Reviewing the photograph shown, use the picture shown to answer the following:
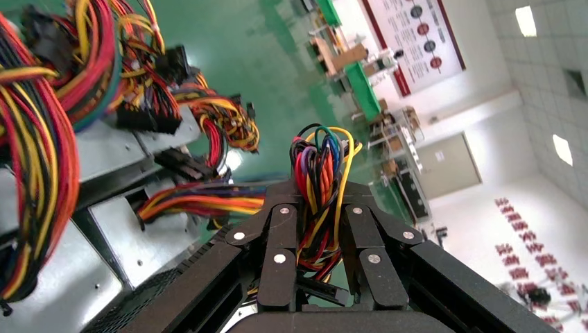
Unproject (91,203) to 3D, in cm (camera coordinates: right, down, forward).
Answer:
(-15.1, 2.5, 22.1)

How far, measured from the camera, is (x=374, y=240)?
97mm

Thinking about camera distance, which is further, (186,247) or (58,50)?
(186,247)

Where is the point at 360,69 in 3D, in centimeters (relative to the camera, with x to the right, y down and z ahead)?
(114.7, -176.4, 532.6)

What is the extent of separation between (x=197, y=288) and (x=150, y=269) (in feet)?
0.568

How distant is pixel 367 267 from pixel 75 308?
0.606 feet

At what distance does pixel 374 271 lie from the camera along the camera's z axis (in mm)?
84

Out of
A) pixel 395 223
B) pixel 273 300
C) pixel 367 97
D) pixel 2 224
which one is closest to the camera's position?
pixel 273 300

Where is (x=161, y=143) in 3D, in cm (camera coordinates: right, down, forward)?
(-12.5, -2.5, 28.1)

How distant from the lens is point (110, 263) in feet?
0.679

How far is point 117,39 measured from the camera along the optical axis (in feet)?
0.645

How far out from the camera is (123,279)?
208 millimetres

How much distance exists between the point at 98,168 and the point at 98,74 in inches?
2.95

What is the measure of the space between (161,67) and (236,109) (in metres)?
0.139

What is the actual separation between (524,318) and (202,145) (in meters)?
0.344

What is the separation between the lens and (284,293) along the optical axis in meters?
0.077

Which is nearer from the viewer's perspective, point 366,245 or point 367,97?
point 366,245

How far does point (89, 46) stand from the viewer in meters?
0.183

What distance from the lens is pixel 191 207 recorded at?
236 millimetres

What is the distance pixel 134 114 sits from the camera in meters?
0.242

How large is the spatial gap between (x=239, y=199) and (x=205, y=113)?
0.172 m

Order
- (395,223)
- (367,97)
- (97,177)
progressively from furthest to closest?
(367,97) → (97,177) → (395,223)
